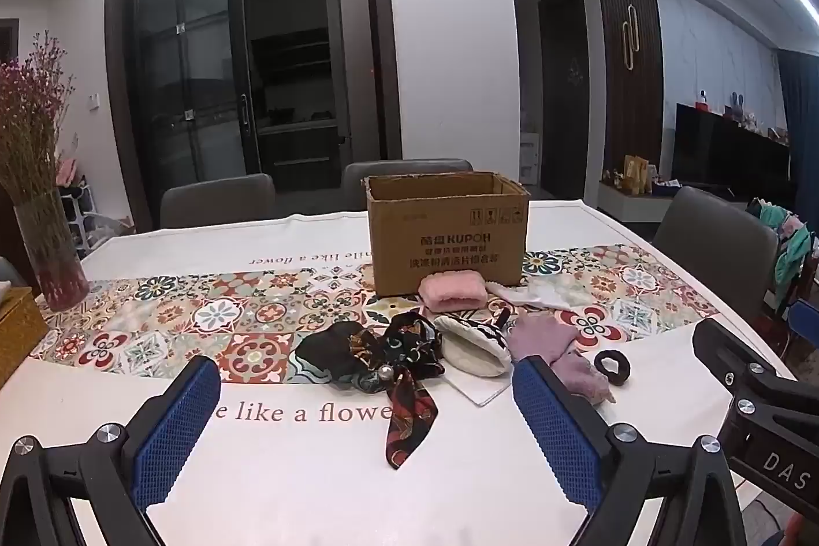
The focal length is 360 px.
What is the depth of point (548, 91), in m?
3.081
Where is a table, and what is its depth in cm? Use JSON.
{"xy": [312, 500], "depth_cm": 25.1}
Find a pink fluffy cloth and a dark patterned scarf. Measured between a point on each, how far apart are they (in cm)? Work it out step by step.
Pink fluffy cloth: at (451, 289), depth ≈ 47.6 cm
Dark patterned scarf: at (399, 373), depth ≈ 36.4 cm
Gap in the image plane ≈ 11.4 cm
Depth gap = 47.6 − 36.4 = 11.2 cm
Total distance = √(gap in the image plane² + depth gap²) = √(11.4² + 11.2²) = 16.0 cm
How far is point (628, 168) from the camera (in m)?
2.099
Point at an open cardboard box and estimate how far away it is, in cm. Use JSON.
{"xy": [449, 234], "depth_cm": 48.8}
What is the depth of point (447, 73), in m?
1.449
